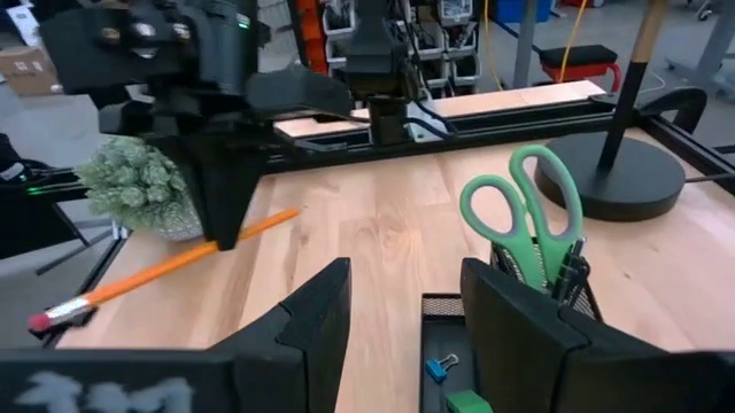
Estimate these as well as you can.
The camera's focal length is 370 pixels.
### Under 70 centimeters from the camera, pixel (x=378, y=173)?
yes

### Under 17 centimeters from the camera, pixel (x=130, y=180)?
no

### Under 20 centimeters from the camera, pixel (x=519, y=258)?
no

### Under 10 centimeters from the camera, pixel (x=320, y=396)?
yes

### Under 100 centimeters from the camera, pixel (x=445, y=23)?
no

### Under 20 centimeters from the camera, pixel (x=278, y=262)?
no

